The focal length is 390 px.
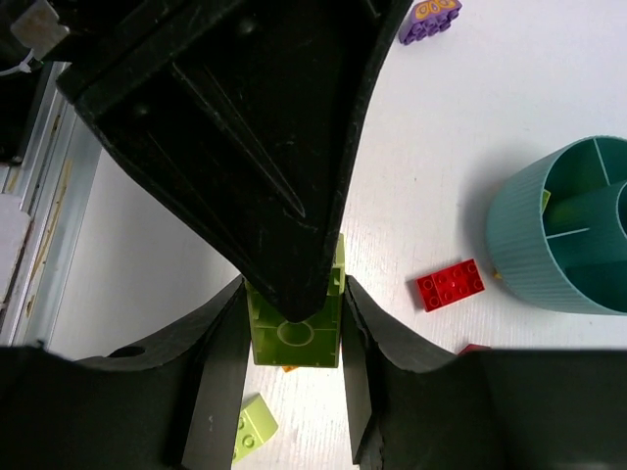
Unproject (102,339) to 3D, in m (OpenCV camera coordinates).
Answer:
(-0.174, 0.081, 0.314)

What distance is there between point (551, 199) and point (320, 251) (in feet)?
1.135

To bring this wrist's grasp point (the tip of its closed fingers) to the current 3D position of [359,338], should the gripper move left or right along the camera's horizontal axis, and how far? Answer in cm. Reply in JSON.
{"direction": "right", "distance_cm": 1.7}

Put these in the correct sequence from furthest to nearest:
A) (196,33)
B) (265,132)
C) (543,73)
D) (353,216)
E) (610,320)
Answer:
(543,73) → (610,320) → (353,216) → (265,132) → (196,33)

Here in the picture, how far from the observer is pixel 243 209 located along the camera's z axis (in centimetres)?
10.2

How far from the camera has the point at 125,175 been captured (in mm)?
339

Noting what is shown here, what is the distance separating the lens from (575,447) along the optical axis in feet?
0.097

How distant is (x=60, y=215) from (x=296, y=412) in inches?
10.53

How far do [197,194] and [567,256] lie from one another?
1.146 ft

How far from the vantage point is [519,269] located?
1.082ft

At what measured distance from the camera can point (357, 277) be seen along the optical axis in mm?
360

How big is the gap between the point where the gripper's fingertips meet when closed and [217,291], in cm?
20.4

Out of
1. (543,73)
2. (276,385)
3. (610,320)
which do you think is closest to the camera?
(276,385)

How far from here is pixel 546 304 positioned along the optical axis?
338 mm

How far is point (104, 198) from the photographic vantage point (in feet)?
1.091

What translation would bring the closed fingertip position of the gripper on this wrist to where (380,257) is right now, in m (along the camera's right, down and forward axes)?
(0.070, -0.001, 0.217)

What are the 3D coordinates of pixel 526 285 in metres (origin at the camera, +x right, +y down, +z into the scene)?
(0.187, 0.039, 0.335)

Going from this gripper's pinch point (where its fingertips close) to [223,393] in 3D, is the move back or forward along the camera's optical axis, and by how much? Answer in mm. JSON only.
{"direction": "back", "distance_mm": 51}

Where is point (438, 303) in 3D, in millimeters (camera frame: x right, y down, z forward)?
(112, 56, 346)

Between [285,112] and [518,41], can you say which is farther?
[518,41]

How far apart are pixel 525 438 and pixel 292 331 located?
4.44 inches

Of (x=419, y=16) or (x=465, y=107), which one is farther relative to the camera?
(x=465, y=107)

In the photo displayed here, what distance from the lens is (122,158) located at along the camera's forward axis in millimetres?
83

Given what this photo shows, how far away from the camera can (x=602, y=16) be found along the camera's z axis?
0.468 m

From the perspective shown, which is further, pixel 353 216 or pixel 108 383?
pixel 353 216

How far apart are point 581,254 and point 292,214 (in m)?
0.322
